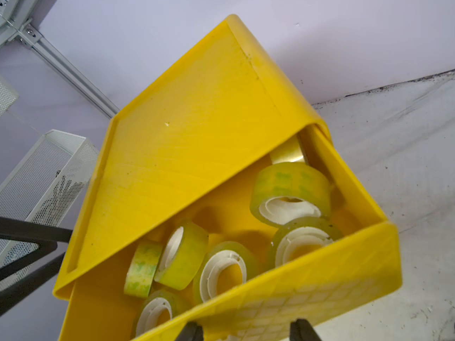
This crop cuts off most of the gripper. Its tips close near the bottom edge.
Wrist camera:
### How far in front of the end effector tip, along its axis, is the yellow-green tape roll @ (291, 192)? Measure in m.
~0.046 m.

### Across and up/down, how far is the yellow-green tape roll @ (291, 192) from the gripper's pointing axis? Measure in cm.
2.3 cm right / 3.7 cm up.

